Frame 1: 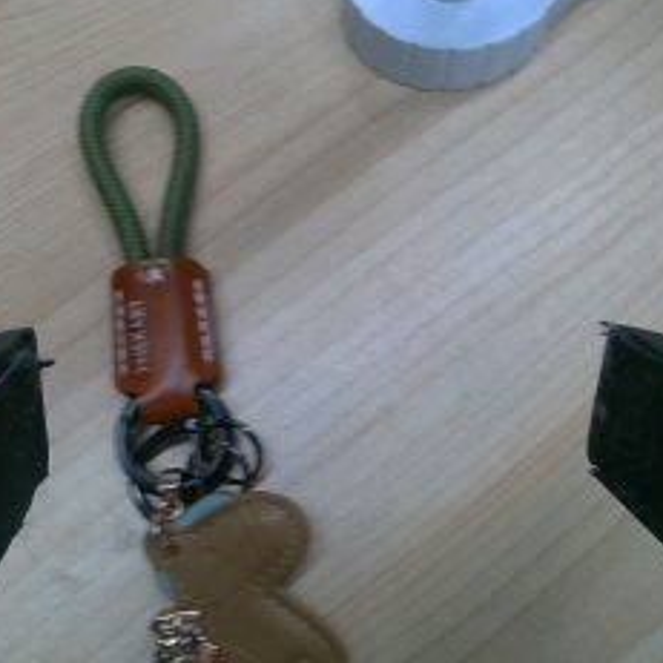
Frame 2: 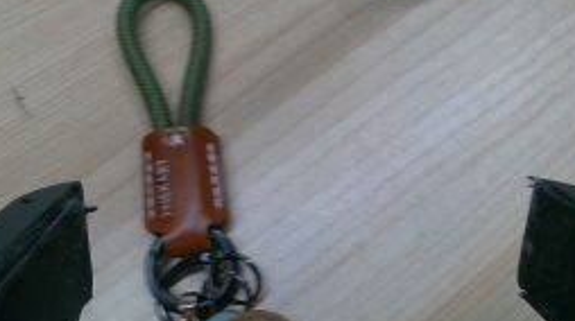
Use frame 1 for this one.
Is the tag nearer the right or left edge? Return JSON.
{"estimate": "left"}
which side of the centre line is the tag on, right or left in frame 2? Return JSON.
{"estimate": "left"}
